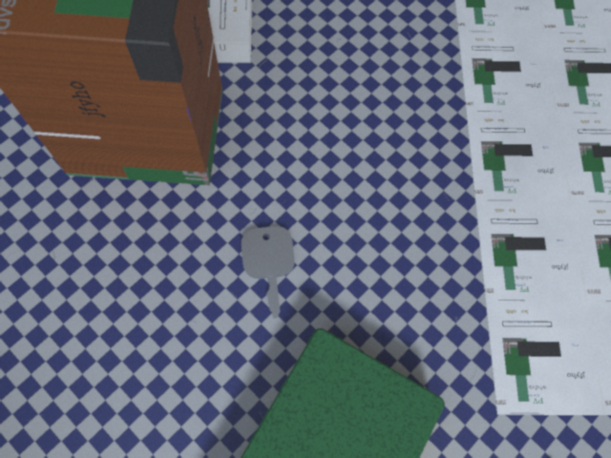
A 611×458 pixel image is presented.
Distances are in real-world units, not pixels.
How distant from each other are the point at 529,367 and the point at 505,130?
5.46 inches

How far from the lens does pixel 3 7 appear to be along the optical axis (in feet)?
0.78

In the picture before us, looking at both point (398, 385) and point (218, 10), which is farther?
point (218, 10)

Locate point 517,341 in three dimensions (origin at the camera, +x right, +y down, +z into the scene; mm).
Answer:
(111, 58, 325)

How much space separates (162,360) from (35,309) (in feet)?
0.24

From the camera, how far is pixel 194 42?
278mm

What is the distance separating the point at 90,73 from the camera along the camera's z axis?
0.25 meters

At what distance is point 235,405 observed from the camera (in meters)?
0.31

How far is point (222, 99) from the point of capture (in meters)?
0.37

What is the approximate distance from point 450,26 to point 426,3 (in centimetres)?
2.2

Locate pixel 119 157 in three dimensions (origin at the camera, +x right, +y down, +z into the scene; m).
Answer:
(-0.097, -0.037, 0.326)

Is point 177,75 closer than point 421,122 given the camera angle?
Yes

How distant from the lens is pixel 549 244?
13.55 inches

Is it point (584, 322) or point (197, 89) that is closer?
point (197, 89)

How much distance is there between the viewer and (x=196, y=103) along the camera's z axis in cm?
29.3

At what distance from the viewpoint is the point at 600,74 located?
1.261 feet

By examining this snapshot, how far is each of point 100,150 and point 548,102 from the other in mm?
260
